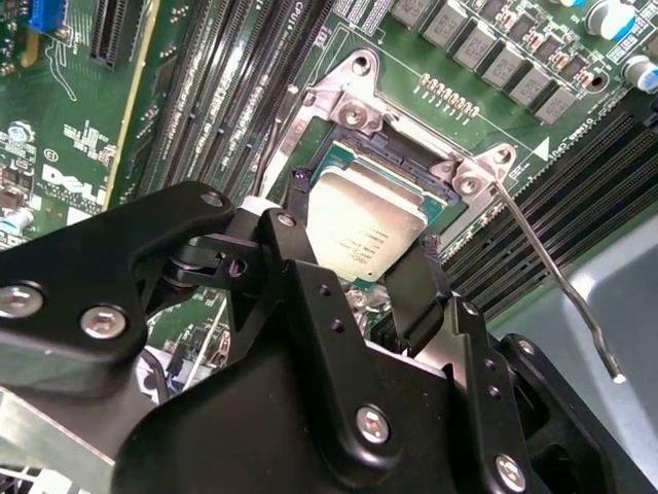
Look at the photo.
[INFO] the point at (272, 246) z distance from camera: 4.1 inches.
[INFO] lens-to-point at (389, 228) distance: 5.9 inches.
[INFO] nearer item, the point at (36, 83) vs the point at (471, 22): The point at (471, 22).
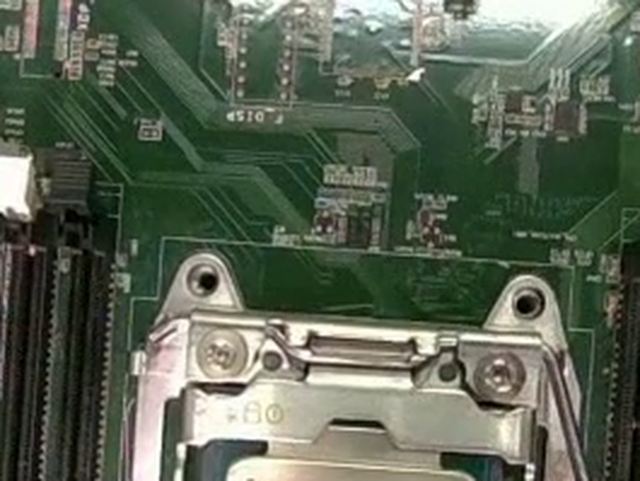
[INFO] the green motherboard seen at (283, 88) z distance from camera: 6.7 inches.
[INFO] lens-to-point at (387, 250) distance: 6.5 inches.
